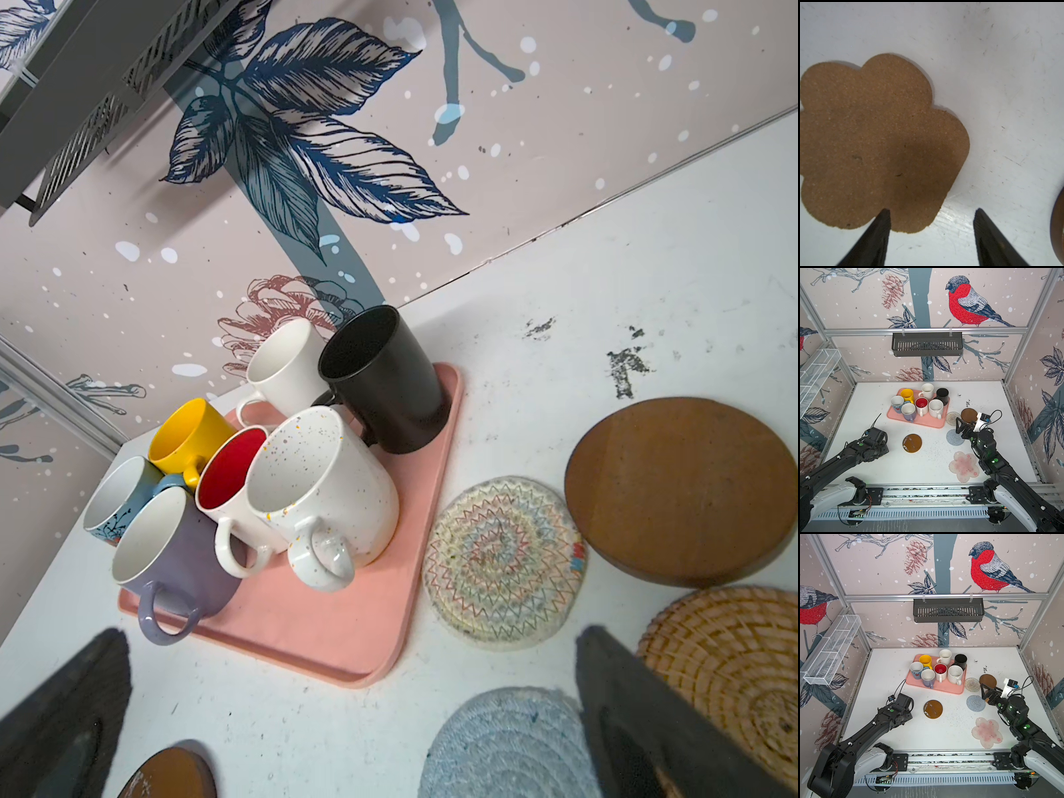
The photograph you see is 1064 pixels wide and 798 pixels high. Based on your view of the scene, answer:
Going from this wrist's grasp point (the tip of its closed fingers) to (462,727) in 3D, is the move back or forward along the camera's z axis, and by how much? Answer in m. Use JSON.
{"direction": "forward", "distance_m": 0.157}

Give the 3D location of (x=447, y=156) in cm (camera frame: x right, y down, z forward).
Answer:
(5.1, -25.4, 50.5)

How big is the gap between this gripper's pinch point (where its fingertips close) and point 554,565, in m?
0.21

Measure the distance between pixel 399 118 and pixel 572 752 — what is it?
1.701ft

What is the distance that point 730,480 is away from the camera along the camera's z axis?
0.837ft

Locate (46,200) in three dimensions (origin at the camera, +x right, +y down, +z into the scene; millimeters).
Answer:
(-346, -182, 402)

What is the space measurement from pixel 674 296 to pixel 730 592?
21.4 centimetres

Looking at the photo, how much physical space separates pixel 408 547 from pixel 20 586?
2.372ft

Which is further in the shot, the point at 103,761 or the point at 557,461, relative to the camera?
the point at 557,461

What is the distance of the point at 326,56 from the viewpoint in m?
0.45

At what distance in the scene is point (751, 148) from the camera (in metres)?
0.42

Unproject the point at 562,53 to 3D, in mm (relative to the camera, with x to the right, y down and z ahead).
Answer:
(152, -309, 441)

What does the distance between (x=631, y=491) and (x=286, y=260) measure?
0.49 m

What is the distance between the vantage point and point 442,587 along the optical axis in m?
0.30

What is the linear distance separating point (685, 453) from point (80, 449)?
94.3 centimetres

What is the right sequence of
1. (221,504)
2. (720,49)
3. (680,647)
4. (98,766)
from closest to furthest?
(98,766)
(680,647)
(221,504)
(720,49)

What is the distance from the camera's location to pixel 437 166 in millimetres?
511

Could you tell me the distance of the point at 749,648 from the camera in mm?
214

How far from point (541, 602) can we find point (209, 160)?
1.812 feet

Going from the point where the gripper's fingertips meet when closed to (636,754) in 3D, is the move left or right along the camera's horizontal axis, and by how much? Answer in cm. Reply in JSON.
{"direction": "right", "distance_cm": 5.2}

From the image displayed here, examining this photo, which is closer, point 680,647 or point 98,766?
point 98,766

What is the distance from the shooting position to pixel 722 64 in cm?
43.9

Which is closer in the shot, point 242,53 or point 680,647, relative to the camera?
point 680,647

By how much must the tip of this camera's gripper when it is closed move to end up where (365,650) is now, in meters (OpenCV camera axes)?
(-0.013, 0.109, 0.209)

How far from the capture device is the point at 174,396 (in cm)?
77.3

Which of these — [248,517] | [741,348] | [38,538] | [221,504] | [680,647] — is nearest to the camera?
[680,647]

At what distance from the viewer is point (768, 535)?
233 millimetres
